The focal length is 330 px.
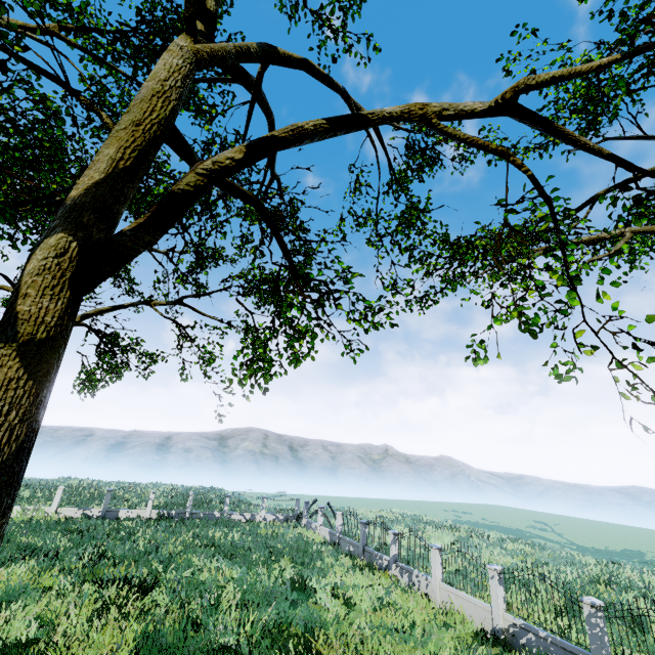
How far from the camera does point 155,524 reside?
24203 millimetres

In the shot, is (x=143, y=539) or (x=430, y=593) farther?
(x=143, y=539)

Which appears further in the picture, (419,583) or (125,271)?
(125,271)

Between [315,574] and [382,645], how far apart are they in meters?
6.94

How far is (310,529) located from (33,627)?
20016 mm

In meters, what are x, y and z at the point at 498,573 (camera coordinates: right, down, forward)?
(6.29, 9.04, 12.02)

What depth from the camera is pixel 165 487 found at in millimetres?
48562

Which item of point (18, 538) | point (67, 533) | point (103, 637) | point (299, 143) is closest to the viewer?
point (299, 143)

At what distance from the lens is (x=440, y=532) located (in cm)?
2981

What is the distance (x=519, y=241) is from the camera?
6.34 meters

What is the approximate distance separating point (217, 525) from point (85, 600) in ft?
47.2

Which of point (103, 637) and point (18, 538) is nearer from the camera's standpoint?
point (103, 637)

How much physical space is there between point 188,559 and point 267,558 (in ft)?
15.2

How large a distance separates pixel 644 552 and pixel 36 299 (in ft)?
170

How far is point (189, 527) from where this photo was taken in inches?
922

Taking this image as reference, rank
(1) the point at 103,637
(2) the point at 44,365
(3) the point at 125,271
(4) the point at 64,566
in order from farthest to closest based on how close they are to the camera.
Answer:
1. (3) the point at 125,271
2. (4) the point at 64,566
3. (1) the point at 103,637
4. (2) the point at 44,365

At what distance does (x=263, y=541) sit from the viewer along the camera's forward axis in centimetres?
2186

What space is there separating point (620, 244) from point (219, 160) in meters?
16.6

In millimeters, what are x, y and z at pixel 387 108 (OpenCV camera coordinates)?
(1099, -4011, 6012)

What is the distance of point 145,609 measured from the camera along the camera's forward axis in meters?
10.7

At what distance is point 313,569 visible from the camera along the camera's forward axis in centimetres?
1739

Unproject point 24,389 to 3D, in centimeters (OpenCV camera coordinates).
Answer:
(-375, 76, 404)

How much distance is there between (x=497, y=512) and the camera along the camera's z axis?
205 feet
